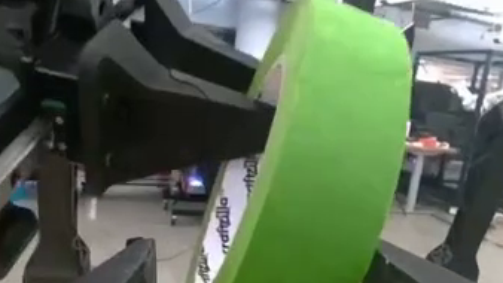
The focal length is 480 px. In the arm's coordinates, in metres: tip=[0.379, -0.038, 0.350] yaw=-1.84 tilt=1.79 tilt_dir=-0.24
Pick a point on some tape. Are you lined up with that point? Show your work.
Tape: at (313, 191)
Spot straight below the gripper: (264, 264)
Error right in the picture ~ 0.005 m
Error up in the picture ~ -0.015 m (as if seen from straight overhead; perspective puts the point's pixel above the landing spot)
Picture right, in the arm's axes = (cos(yaw), sin(yaw)) = (cos(-1.84), sin(-1.84)) = (-0.266, -0.964)
Picture up, in the arm's axes = (-sin(yaw), cos(yaw)) = (0.964, -0.266)
Move = error right * picture right + error up * picture up = 0.005 * (-0.266, -0.964) + (-0.015) * (0.964, -0.266) = (-0.016, -0.001) m
Goal = tip + move = (0.379, -0.038) + (-0.016, -0.001) = (0.363, -0.039) m
Distance to move = sqrt((-0.016)**2 + (-0.001)**2) = 0.016 m
Lined up (within 0.02 m)? 0.016 < 0.02, so yes
